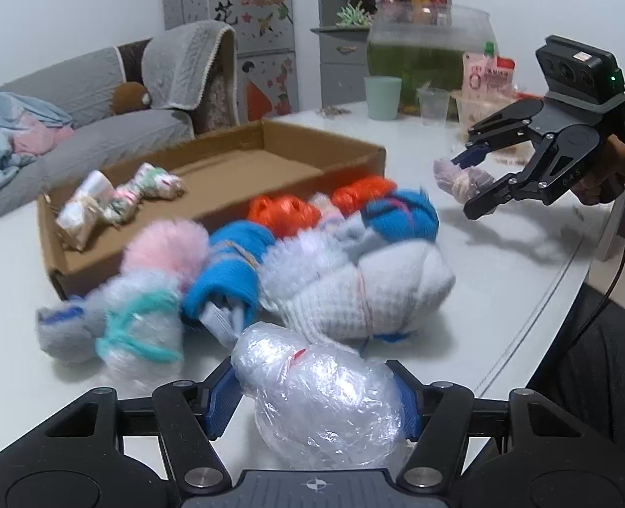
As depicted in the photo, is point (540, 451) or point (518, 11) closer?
point (540, 451)

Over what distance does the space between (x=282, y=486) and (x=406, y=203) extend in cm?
24.1

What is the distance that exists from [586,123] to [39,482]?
1.247 feet

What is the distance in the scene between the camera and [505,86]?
0.593m

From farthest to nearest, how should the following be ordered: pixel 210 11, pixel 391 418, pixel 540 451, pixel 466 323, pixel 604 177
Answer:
1. pixel 210 11
2. pixel 604 177
3. pixel 466 323
4. pixel 391 418
5. pixel 540 451

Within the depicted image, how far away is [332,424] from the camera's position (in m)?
0.117

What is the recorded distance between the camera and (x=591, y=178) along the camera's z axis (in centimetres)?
27.0

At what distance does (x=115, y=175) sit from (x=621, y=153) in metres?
0.547

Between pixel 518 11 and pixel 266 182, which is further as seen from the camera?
pixel 518 11

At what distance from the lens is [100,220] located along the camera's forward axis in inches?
13.58

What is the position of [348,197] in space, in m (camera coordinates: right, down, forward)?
(0.030, -0.046, 0.305)

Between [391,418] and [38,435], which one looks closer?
[38,435]

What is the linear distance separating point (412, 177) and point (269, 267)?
0.896ft

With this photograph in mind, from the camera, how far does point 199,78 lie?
119.6 centimetres

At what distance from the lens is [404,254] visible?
198mm

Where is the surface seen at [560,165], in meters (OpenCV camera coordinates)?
(0.197, -0.075, 0.246)

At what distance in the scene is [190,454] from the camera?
0.066 meters

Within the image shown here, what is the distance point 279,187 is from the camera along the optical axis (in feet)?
0.976

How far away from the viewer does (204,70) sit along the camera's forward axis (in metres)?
1.193

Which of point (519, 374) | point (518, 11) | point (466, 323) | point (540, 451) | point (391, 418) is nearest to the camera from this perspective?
point (540, 451)

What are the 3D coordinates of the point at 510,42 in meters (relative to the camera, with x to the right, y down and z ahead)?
(0.699, -0.773, 1.046)

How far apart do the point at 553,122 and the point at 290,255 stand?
264mm

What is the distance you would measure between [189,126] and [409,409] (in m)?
1.350
